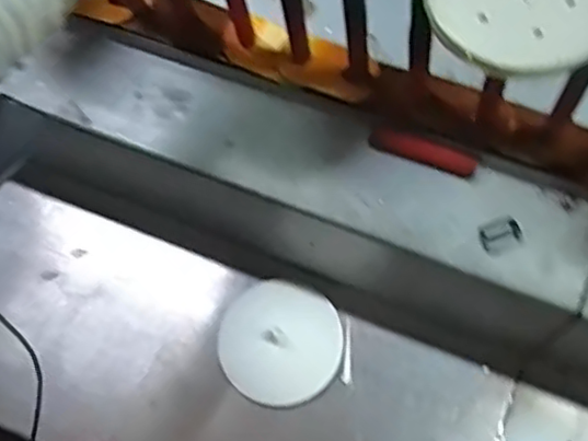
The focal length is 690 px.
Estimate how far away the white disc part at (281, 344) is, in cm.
69.7
